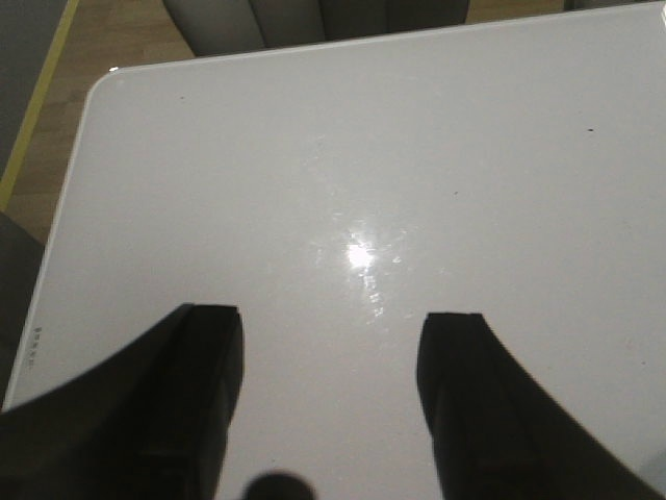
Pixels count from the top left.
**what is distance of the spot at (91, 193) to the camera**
63.0 centimeters

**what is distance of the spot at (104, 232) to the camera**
59.9 centimeters

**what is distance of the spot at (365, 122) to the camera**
61.5 centimeters

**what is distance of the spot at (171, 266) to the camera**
56.3 centimeters

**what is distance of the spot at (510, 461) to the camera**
7.3 centimeters

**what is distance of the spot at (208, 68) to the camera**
70.1 centimeters

